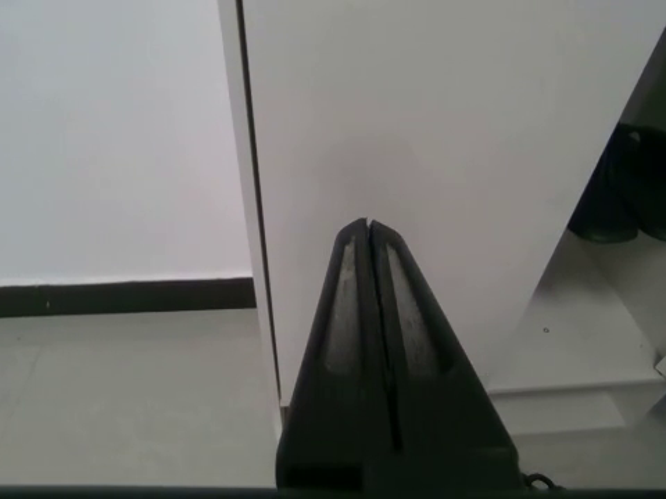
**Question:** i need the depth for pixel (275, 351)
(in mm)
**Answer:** 394 mm

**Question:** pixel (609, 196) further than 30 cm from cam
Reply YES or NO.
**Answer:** YES

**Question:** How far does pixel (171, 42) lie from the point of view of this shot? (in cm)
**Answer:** 47.9 cm

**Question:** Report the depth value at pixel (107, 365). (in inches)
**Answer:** 26.4 in

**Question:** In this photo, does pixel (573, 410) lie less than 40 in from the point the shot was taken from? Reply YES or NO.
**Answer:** YES

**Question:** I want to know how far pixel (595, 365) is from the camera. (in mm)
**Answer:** 547 mm

